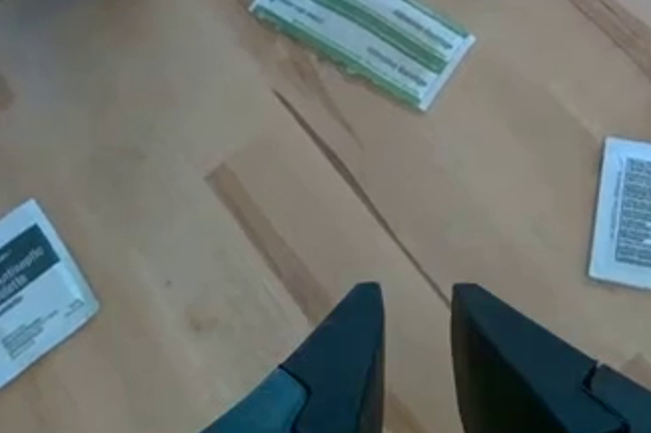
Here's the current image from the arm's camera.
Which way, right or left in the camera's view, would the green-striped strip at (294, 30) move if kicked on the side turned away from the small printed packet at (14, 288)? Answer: Left.
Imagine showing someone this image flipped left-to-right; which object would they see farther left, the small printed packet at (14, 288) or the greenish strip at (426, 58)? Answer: The greenish strip.
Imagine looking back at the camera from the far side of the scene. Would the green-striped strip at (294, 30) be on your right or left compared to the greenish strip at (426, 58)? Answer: Right.
